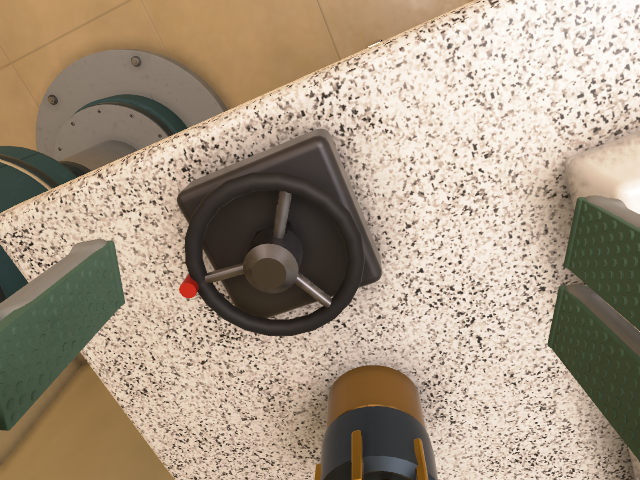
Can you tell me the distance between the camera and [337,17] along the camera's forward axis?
3.735 feet

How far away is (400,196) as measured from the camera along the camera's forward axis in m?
0.36

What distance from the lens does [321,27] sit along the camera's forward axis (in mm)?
1150

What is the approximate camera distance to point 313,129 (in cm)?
34.8

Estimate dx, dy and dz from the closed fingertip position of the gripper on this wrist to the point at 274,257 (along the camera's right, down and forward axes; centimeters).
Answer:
(-3.5, -0.2, 11.7)

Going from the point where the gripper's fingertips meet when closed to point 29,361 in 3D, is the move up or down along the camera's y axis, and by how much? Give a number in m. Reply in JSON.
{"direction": "down", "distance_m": 0.020}

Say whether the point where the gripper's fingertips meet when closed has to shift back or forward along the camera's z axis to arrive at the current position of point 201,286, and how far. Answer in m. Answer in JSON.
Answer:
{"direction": "forward", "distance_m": 0.145}

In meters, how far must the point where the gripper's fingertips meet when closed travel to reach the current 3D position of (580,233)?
0.09

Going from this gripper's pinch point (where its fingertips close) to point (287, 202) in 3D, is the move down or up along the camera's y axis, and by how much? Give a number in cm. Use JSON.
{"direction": "up", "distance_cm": 3.6}

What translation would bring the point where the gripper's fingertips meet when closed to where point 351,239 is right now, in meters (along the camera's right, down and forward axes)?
(0.014, -0.013, 0.124)

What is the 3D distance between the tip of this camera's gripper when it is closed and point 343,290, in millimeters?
142

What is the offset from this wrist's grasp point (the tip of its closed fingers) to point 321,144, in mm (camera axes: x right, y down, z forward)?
(-6, -76, 138)

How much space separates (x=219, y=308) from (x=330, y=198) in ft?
0.37

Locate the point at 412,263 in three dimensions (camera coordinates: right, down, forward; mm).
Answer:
(76, 19, 387)

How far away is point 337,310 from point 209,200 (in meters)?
0.11

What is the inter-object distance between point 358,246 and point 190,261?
0.11m

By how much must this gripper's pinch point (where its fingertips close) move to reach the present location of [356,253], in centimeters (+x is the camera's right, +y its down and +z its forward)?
(1.7, -0.4, 12.8)

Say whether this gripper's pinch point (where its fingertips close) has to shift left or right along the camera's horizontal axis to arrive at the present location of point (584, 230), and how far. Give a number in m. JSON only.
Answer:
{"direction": "right", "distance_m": 0.082}

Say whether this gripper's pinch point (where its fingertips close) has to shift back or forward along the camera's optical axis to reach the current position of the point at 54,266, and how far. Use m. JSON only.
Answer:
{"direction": "back", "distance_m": 0.023}

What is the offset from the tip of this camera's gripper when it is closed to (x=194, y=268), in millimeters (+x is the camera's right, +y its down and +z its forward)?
(-91, 7, 140)
